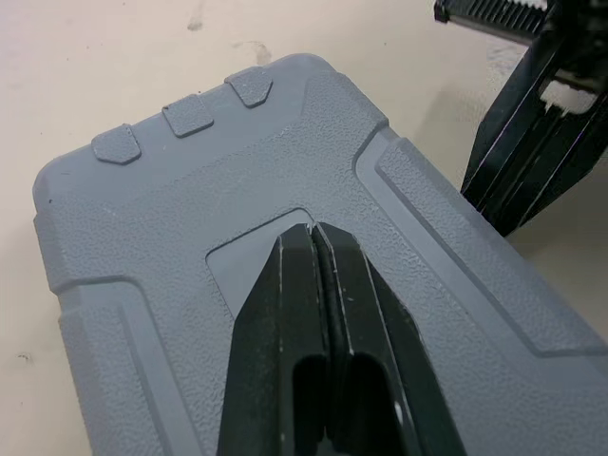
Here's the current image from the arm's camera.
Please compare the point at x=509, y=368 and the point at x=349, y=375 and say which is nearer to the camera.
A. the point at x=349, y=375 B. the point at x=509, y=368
A
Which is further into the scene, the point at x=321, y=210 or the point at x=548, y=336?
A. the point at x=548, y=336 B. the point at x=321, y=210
B
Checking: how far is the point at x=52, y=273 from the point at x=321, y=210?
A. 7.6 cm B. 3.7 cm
A
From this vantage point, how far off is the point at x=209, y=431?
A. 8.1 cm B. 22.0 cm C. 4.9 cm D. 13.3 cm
A
